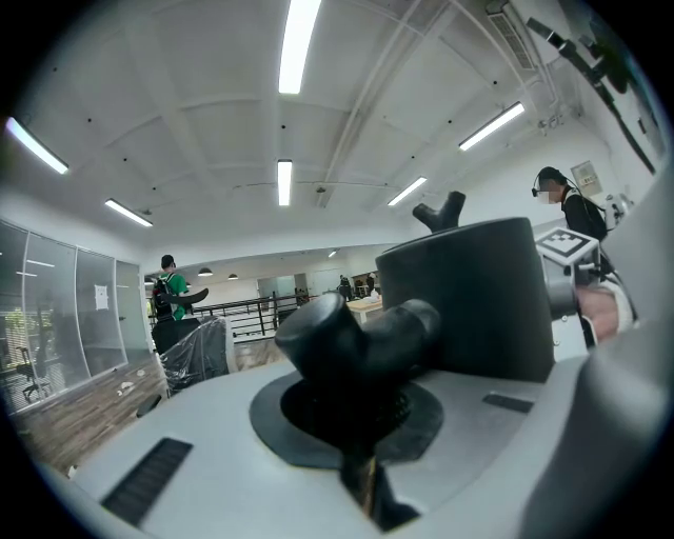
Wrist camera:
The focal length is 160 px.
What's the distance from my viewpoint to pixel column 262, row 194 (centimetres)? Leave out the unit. 357.0
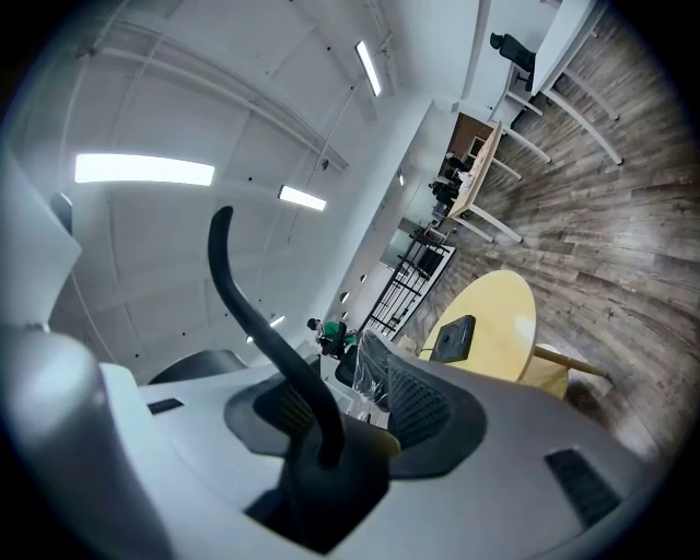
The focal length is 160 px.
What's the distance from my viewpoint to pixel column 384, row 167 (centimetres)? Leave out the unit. 358.3
